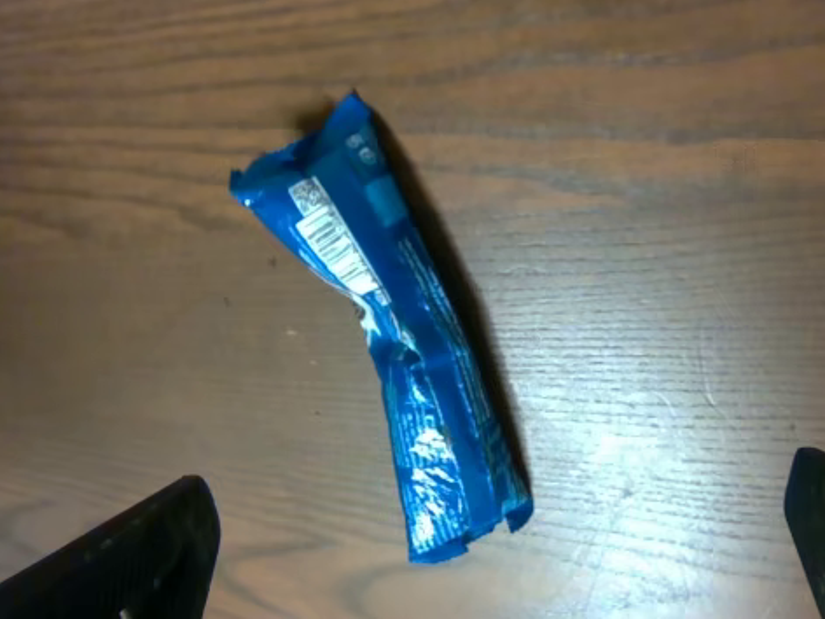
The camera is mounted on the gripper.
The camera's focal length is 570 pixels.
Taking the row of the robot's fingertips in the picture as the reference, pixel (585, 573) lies below it.
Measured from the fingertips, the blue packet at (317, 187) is 14.8 cm away.
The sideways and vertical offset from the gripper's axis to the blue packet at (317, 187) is 6.2 cm left and 2.3 cm up.
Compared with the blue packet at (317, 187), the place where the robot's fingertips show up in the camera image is lower.
